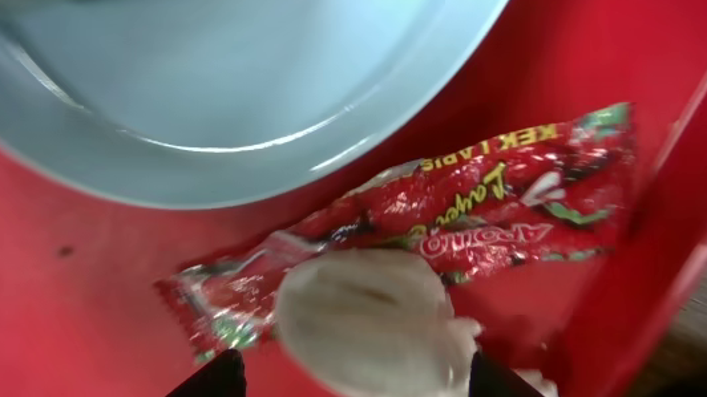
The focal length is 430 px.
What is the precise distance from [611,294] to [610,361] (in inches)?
0.72

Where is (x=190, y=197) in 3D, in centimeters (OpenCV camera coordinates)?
(-4.4, 0.0, 11.7)

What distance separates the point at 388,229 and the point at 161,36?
0.288 ft

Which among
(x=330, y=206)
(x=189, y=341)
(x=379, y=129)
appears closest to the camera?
(x=379, y=129)

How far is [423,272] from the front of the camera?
0.382 feet

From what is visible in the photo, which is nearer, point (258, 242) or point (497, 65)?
point (497, 65)

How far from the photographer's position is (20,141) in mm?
123

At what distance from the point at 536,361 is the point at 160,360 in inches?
5.11

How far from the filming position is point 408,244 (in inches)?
4.79

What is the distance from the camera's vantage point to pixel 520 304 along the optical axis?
129 mm

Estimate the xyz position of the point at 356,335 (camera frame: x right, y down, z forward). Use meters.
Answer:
(0.001, 0.036, 0.111)

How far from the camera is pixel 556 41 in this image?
0.373 feet

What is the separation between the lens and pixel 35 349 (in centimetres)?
16.4

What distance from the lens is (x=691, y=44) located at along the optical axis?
109 millimetres

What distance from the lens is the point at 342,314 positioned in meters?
0.115

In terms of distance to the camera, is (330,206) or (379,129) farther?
(330,206)

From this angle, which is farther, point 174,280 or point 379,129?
point 174,280

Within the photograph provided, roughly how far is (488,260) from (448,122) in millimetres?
41

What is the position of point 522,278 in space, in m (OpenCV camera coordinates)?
(0.050, 0.024, 0.127)

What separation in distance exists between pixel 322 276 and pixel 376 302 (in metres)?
0.016

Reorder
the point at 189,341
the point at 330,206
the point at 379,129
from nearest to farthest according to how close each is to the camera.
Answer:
the point at 379,129 → the point at 330,206 → the point at 189,341

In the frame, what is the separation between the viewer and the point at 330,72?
0.398 feet

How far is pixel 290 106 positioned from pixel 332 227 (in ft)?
0.121
